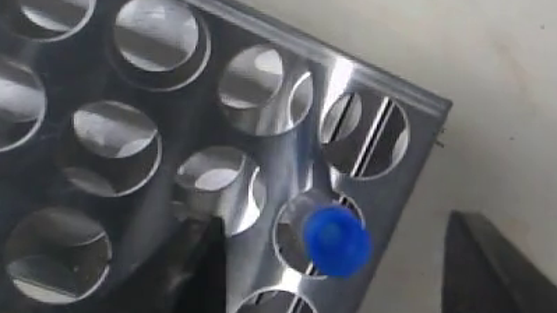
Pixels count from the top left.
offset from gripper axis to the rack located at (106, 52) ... 5.0 cm to the left, 2.5 cm up
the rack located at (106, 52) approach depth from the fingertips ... 4.1 cm
